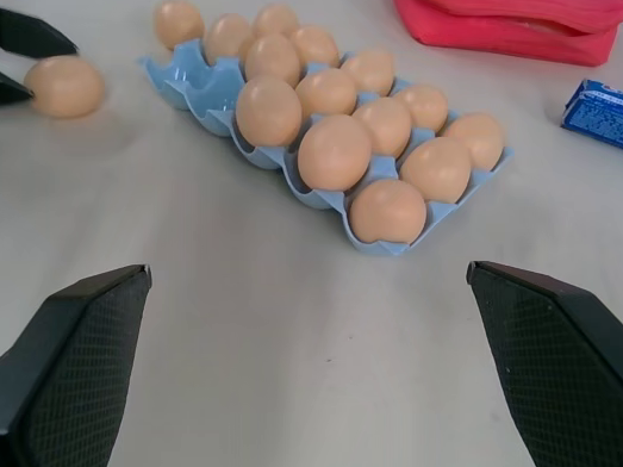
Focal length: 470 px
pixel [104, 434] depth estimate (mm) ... 73
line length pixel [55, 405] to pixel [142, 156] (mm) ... 274
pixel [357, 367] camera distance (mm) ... 233
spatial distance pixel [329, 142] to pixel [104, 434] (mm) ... 219
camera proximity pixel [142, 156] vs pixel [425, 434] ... pixel [425, 434]
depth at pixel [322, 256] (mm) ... 280
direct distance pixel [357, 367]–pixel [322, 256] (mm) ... 72
